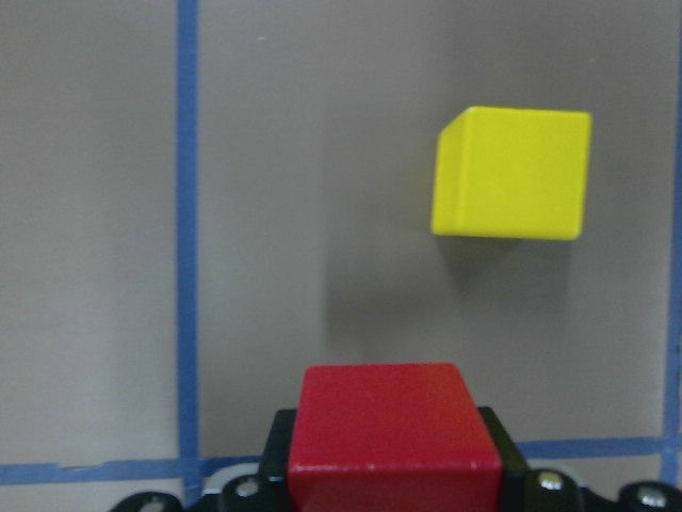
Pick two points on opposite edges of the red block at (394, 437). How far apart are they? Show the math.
Actual size ≈ 4.6 cm
Edge pixels: (293, 437), (489, 437)
Size in pixels = 489 - 293 = 196 px
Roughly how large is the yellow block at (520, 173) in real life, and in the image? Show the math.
Actual size ≈ 6.2 cm
Edge pixels: (436, 169), (586, 177)
Size in pixels = sqrt((586 - 436)^2 + (177 - 169)^2) = 150 px
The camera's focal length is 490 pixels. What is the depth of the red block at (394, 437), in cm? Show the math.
Depth = focal length * actual size / size in pixels = 490 * 4.6 / 196 = 11.5 cm
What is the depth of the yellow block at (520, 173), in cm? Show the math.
Depth = focal length * actual size / size in pixels = 490 * 6.2 / 150 = 20.3 cm
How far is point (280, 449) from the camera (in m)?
0.120
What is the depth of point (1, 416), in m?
0.235
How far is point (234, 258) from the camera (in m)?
0.237
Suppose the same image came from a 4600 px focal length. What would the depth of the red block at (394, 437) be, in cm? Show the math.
Depth = focal length * actual size / size in pixels = 4600 * 4.6 / 196 = 108.0 cm
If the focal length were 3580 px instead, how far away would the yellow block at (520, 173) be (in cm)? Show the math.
Depth = focal length * actual size / size in pixels = 3580 * 6.2 / 150 = 148.0 cm
